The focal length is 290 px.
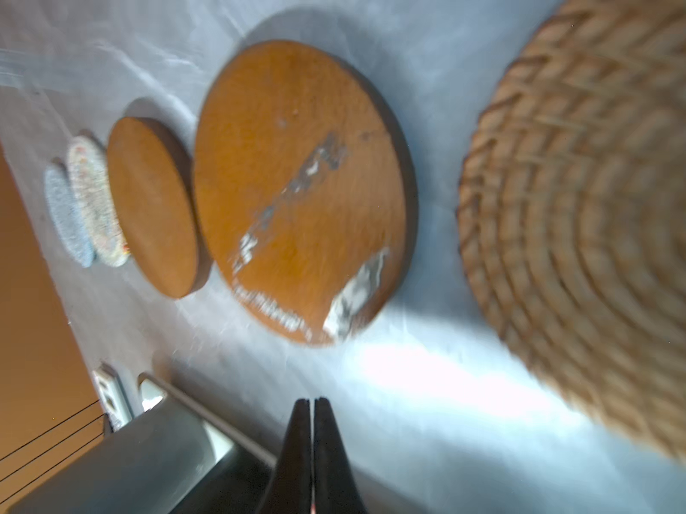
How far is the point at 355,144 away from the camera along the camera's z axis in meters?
0.086

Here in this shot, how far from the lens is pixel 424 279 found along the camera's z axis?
0.100 meters

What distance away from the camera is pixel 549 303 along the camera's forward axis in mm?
79

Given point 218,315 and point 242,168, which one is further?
point 218,315

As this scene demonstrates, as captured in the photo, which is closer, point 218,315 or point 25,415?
point 218,315

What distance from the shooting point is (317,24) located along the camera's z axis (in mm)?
93

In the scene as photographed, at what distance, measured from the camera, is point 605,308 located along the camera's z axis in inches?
2.88

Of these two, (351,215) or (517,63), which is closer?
(517,63)

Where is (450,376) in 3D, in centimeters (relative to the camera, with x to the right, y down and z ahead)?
(3.7, 3.9, 10.6)

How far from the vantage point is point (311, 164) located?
0.097 metres

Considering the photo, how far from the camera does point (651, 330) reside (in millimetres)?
70

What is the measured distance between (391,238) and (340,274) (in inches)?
0.95

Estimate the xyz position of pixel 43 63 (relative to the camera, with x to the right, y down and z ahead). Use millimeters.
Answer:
(-264, -160, 226)

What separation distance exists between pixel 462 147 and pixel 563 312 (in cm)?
4.7

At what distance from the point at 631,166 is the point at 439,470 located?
0.115 metres

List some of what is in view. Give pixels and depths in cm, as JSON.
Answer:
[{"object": "rattan coaster", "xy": [610, 231], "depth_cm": 6.8}]

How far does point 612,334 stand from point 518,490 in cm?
6.5

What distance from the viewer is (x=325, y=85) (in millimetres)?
86
